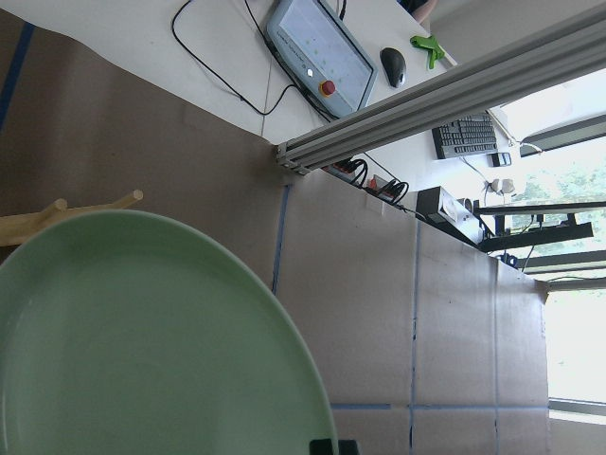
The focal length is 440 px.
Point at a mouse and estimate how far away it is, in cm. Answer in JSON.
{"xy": [394, 63], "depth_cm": 117.4}
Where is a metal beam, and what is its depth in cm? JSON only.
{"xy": [566, 51], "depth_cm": 42.4}
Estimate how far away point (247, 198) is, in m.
0.67
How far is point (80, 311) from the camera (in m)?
0.20
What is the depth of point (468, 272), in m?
1.14
